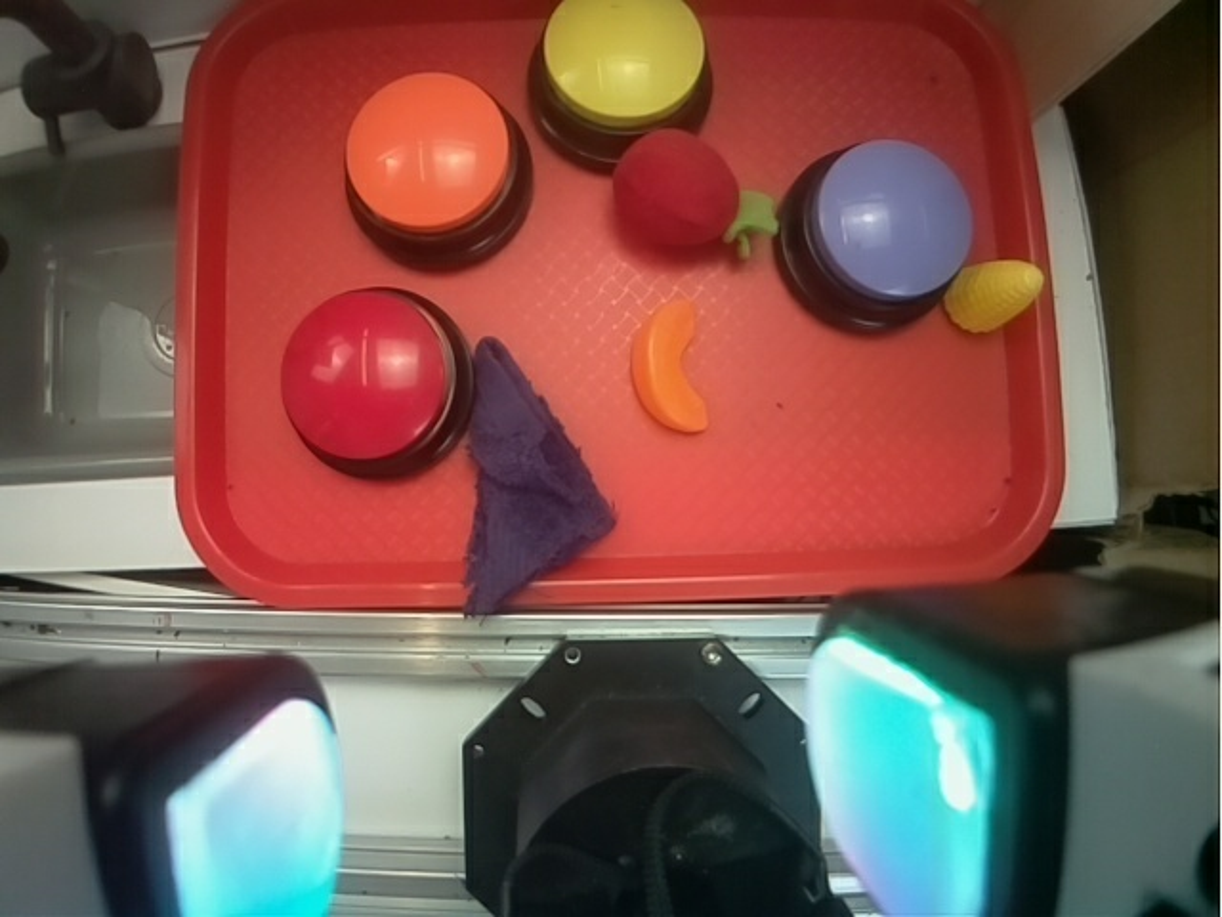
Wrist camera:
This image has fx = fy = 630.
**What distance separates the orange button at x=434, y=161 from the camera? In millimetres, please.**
Approx. 259 mm

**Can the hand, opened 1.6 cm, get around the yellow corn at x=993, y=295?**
Nope

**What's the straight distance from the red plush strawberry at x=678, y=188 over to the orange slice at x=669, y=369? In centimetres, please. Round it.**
Approx. 7 cm

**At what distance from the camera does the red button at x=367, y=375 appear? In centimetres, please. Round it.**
Approx. 26 cm

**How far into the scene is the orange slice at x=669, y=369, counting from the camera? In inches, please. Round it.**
Approx. 11 in

